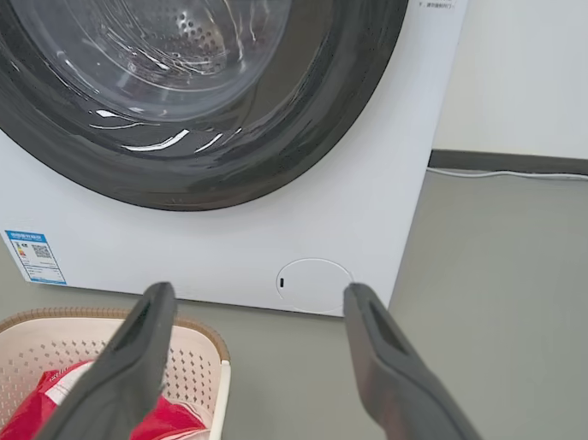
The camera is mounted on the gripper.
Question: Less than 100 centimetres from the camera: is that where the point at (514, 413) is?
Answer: Yes

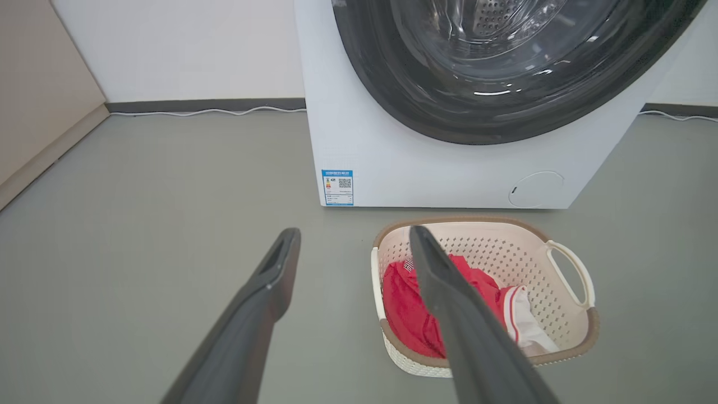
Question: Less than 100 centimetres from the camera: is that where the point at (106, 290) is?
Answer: Yes

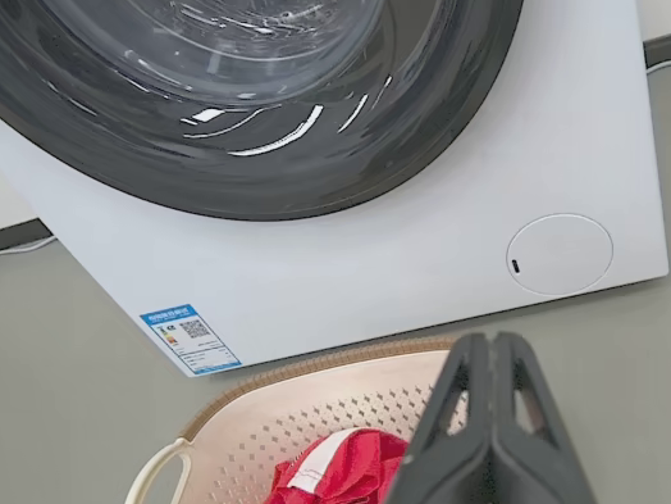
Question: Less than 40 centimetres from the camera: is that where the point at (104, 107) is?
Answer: No

